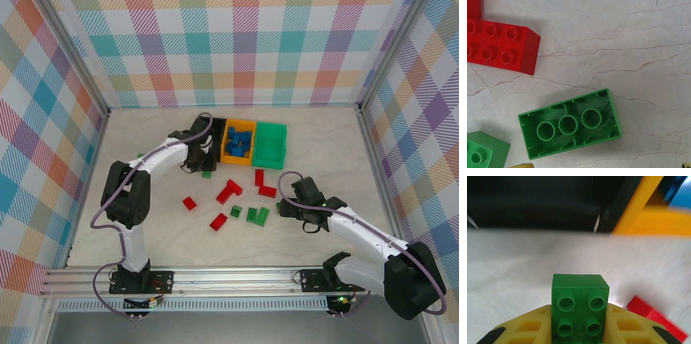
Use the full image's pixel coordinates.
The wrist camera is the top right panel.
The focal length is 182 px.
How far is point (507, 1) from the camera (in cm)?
14.7
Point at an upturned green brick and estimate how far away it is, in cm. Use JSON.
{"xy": [569, 123], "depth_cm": 12.5}
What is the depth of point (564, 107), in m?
0.131
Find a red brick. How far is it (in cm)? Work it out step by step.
Position in the image: (498, 43)
Endpoints: (492, 66), (500, 23)
Apparent size = √((500 - 492)² + (66 - 23)²) = 44 px
Real size ≈ 3.0 cm
Distance from the camera = focal length · real size / apparent size = 182 · 3.0 / 44 = 12.4 cm
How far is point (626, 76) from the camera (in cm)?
13.2
